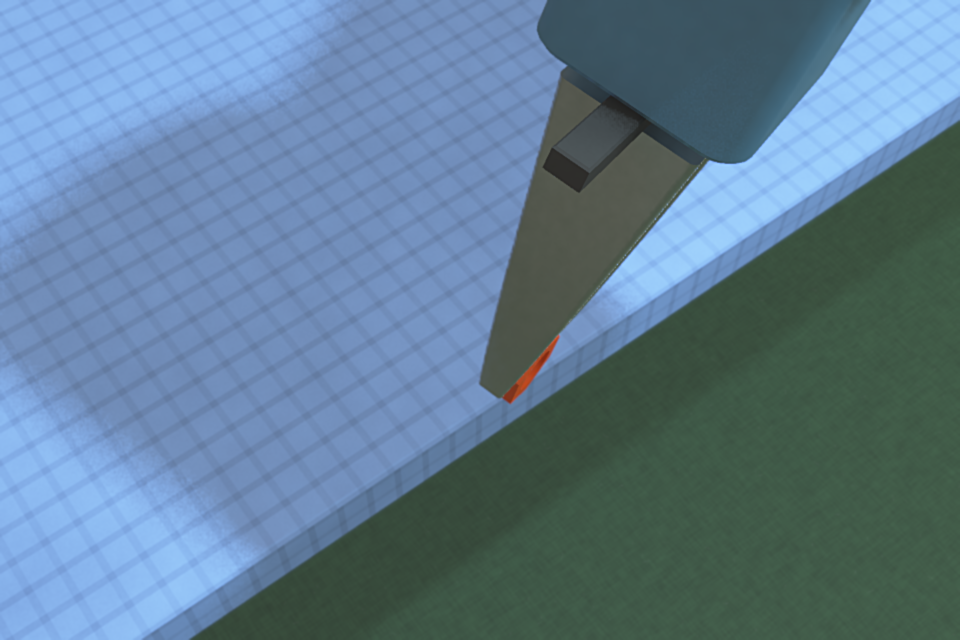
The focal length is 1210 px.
Q: Along the viewing direction, how far away is pixel (497, 267)? Report lengths in millimeters. No need to be exact. Answer in a sentence.
A: In camera coordinates, pixel (497, 267) has a depth of 520mm.
Q: Say the depth of pixel (565, 5). Report lengths in millimeters. No need to be exact. Answer in a sentence.
A: Along the camera's viewing axis, pixel (565, 5) is 221mm out.
Q: Depth estimate for pixel (851, 172), please. Report lengths in millimeters. No need to be exact. Answer in a sentence.
A: Relative to the camera, pixel (851, 172) sits at a depth of 560mm.
Q: Which is farther from the spot the photo was taken from, pixel (593, 124) or pixel (932, 575)? Answer in a sentence.
A: Of pixel (593, 124) and pixel (932, 575), the one sitting further away is pixel (932, 575).
Q: Check: pixel (642, 93) nearer than 400mm to camera? Answer yes or no.
A: Yes
Q: Tell me the distance between pixel (565, 5) and pixel (593, 124). Report lengths in millimeters. No need to be exact. Answer in a sentence.
A: From pixel (565, 5) to pixel (593, 124) it is 22mm.
Q: Distance of pixel (369, 564) from the lens? Report lengths in millimeters. No need to be exact. Answer in a sentence.
A: Measured from the camera, pixel (369, 564) is 1279mm away.
